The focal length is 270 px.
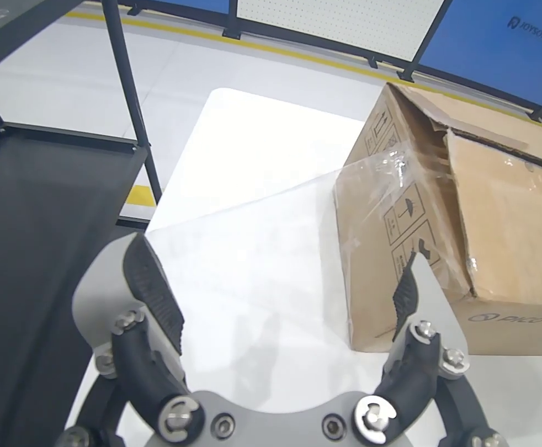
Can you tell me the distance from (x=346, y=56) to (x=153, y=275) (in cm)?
253.4

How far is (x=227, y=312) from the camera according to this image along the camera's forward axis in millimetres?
271

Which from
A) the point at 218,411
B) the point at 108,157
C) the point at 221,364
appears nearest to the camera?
the point at 218,411

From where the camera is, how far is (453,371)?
0.071m

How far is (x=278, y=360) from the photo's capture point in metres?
0.251

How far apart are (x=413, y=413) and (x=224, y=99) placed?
52.4 cm

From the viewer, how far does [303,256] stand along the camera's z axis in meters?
0.325

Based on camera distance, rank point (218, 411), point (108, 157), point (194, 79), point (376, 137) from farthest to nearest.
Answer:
point (194, 79) > point (108, 157) > point (376, 137) > point (218, 411)

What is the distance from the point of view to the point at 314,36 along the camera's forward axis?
2.035m

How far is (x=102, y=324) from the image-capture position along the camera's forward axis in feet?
0.273

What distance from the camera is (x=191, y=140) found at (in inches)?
16.22

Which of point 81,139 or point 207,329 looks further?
point 81,139

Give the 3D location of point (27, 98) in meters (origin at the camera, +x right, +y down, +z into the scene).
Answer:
(-1.197, -0.617, 1.286)

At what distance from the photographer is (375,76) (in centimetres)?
206.2

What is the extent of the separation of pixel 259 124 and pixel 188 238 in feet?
0.827

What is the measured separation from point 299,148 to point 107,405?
0.425 m

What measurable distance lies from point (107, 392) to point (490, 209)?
22.3 cm

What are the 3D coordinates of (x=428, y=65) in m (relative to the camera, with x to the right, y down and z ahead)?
(1.272, -1.288, 2.121)

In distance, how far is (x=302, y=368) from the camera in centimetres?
24.9

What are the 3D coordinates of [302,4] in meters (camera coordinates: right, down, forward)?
(0.219, -1.545, 1.884)

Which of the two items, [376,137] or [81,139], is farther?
[81,139]

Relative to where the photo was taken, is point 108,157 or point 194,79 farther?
point 194,79

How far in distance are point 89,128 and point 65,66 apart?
60.0 centimetres
